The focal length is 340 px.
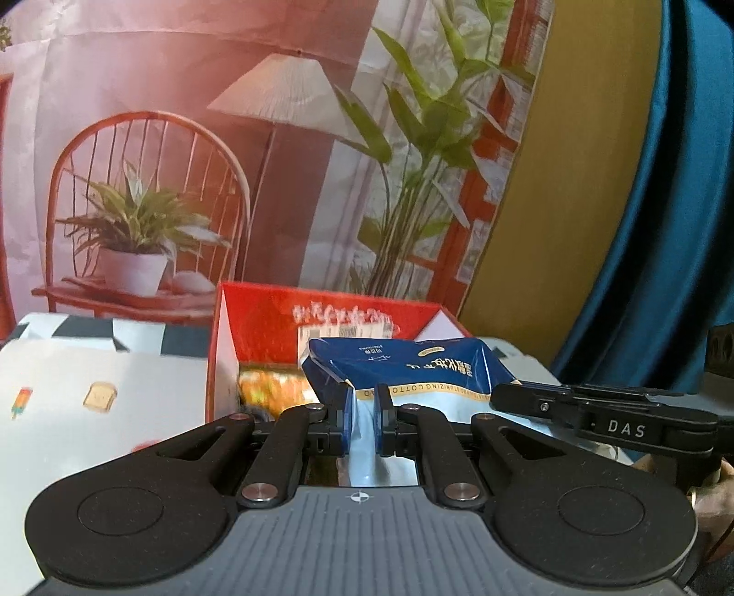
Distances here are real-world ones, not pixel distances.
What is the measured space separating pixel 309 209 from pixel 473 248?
0.367m

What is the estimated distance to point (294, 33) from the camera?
0.406 m

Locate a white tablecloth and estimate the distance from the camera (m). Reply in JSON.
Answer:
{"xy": [92, 404], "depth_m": 0.284}

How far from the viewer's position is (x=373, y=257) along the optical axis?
2.147 feet

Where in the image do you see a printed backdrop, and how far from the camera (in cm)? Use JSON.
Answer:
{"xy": [228, 160], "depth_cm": 48.2}

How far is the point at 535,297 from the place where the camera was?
83.6cm

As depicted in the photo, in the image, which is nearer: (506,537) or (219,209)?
(506,537)

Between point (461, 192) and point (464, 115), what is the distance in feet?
0.524

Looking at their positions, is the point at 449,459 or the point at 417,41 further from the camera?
the point at 417,41

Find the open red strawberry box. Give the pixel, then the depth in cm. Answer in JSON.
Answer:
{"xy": [257, 317], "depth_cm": 38.9}

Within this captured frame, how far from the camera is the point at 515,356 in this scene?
0.689 meters

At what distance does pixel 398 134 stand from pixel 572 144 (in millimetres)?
472

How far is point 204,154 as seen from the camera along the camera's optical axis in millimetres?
462

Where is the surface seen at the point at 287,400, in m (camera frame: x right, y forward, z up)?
(-0.075, 0.341, -0.098)

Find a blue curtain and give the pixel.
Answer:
(680, 229)

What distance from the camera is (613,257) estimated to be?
2.005 feet

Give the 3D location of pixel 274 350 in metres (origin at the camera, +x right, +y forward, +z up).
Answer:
(-0.108, 0.417, -0.055)

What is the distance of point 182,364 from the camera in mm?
395

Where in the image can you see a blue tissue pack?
(407, 369)

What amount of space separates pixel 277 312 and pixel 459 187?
17.68 inches

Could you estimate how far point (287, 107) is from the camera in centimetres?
46.9

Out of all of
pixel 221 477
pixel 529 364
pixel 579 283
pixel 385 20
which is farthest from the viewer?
pixel 579 283
